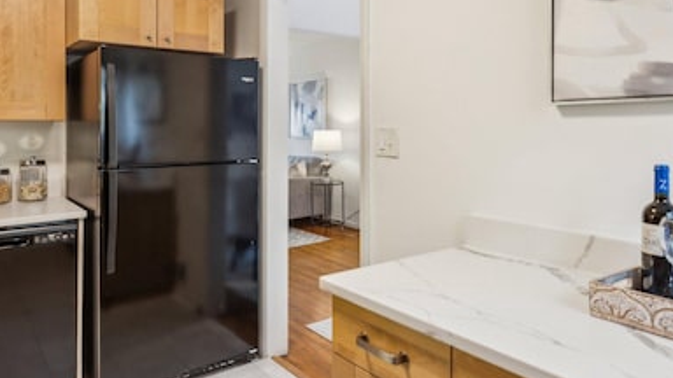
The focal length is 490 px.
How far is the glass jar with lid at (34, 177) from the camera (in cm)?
264.6
